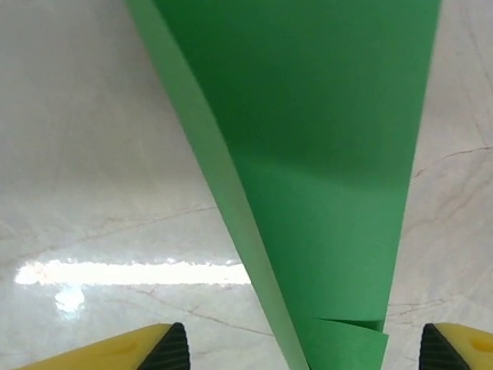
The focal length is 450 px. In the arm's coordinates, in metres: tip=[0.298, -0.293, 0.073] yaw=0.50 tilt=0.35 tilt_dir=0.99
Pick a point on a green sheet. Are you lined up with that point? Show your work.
Green sheet: at (295, 78)
Where the gripper would land: (251, 245)
Error right in the picture ≈ 0.013 m
Error up in the picture ≈ 0.051 m
Picture right, in the arm's axes = (cos(yaw), sin(yaw)) = (cos(0.50), sin(0.50)) = (0.878, 0.479)
Picture up, in the arm's axes = (-sin(yaw), cos(yaw)) = (-0.479, 0.878)
Move = error right * picture right + error up * picture up = 0.013 * (0.878, 0.479) + 0.051 * (-0.479, 0.878) = (-0.013, 0.051) m
Target = tip + move = (0.298, -0.293) + (-0.013, 0.051) = (0.285, -0.242) m
Length of the move = sqrt((-0.013)^2 + 0.051^2) = 0.053 m
Lined up (within 0.02 m)? 0.053 >= 0.02, so no
